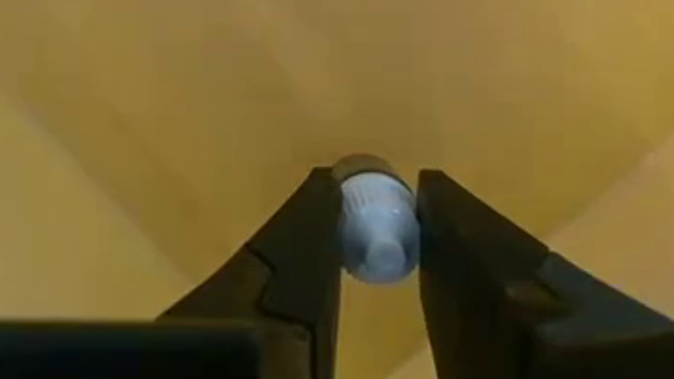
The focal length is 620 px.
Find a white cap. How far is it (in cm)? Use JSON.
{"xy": [379, 198], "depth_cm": 9.8}
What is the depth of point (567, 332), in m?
0.057
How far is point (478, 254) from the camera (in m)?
0.074
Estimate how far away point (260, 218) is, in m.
0.142
